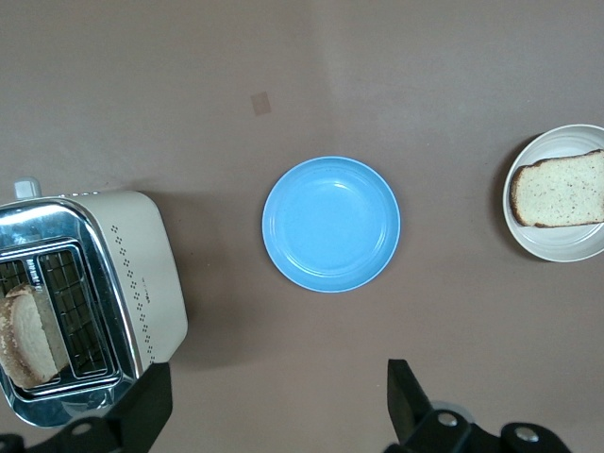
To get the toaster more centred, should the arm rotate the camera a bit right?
no
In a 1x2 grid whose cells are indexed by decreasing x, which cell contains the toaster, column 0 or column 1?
column 1
